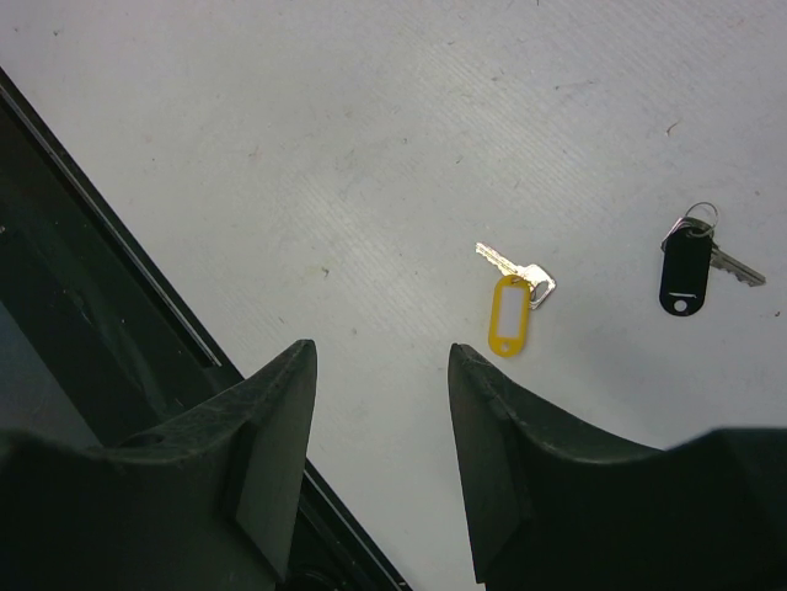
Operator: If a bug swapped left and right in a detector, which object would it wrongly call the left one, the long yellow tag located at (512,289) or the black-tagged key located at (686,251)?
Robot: the black-tagged key
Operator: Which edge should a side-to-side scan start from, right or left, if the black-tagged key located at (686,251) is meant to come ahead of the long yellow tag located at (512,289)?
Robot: right
